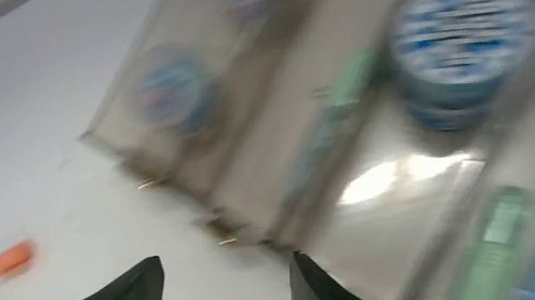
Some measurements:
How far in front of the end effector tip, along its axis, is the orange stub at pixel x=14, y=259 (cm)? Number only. 12.5
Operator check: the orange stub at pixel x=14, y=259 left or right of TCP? left
